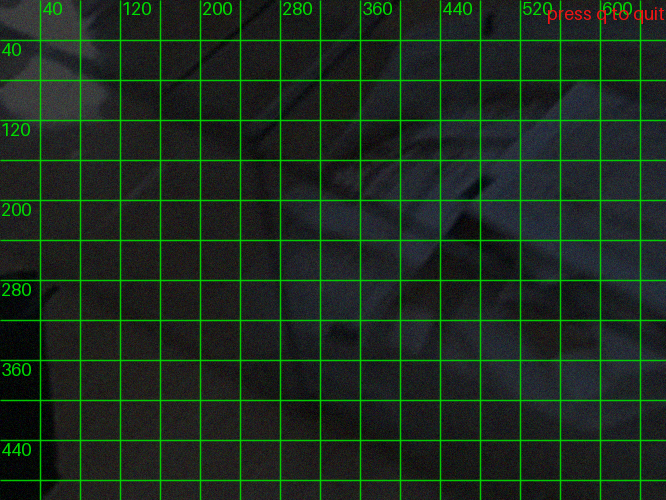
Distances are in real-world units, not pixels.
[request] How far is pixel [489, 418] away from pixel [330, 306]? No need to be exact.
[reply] 5 cm
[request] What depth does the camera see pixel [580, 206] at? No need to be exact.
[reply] 21 cm
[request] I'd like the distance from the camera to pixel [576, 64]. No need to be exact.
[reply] 26 cm
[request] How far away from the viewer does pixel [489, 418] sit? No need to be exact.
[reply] 20 cm
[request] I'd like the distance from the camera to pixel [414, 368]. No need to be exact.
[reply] 21 cm
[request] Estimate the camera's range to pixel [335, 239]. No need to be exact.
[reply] 23 cm
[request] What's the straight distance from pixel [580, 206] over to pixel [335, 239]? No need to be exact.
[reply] 6 cm
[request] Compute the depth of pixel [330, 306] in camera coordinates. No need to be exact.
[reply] 22 cm
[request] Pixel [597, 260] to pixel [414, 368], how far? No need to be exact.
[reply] 5 cm
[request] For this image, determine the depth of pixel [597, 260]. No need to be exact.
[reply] 20 cm
